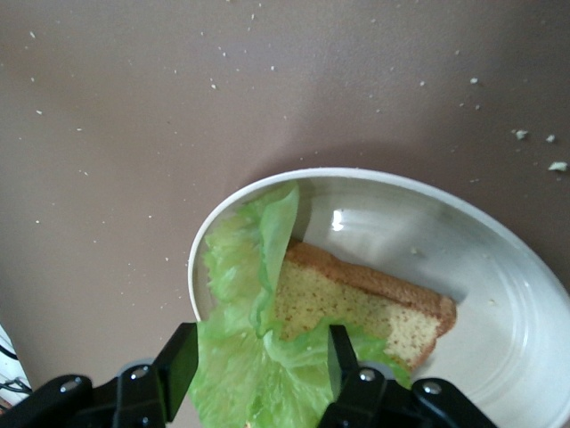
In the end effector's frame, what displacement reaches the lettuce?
0.3 centimetres left / 2.7 centimetres down / 1.1 centimetres forward.
